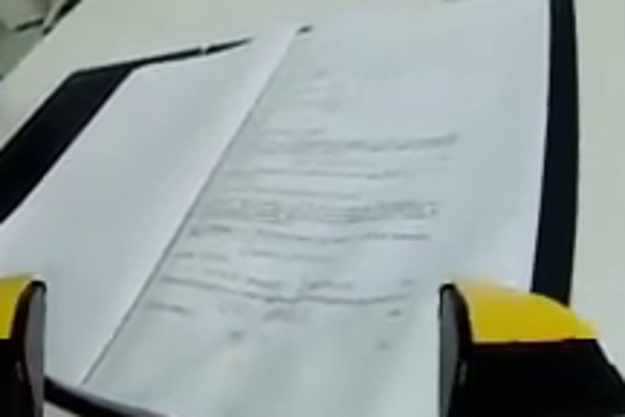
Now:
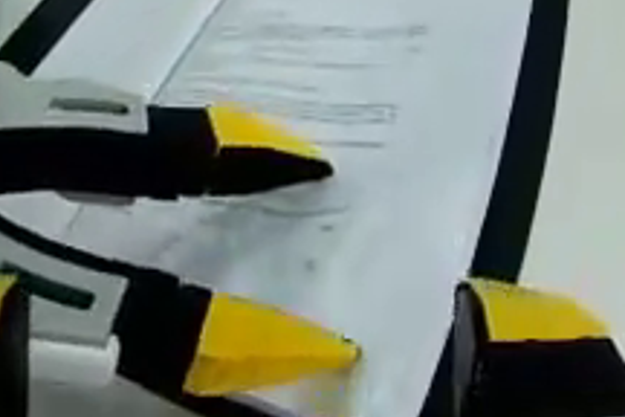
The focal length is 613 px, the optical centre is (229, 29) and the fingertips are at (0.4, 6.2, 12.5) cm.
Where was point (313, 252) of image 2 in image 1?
[383, 335]
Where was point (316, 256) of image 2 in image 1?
[387, 338]
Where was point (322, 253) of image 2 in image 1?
[393, 336]
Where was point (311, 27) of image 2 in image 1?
[345, 142]
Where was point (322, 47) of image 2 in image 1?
[358, 159]
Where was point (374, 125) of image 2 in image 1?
[417, 221]
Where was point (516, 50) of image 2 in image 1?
[538, 154]
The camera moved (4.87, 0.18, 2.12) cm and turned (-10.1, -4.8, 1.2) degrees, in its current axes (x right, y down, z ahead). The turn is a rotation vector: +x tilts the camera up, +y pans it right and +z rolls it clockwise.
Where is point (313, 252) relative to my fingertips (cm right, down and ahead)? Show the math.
In image 1: (383, 335)
Lens distortion: too large to triangulate
Depth: about 19.4 cm
Right of the camera: about 2.8 cm
Down from the camera: about 7.5 cm
Offset = (right, down, depth) - fingertips = (2.8, 7.5, 19.4) - (0.4, 6.2, 12.5) = (2.4, 1.3, 6.9) cm
Would the fingertips close on that exact spot? no
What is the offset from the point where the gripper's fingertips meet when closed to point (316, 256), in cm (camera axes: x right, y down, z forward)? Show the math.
In image 1: (387, 338)
Lens distortion: too large to triangulate
Depth: about 19.1 cm
Right of the camera: about 2.9 cm
Down from the camera: about 7.5 cm
Offset = (right, down, depth) - fingertips = (2.9, 7.5, 19.1) - (0.4, 6.2, 12.5) = (2.5, 1.3, 6.6) cm
Would the fingertips close on that exact spot? no
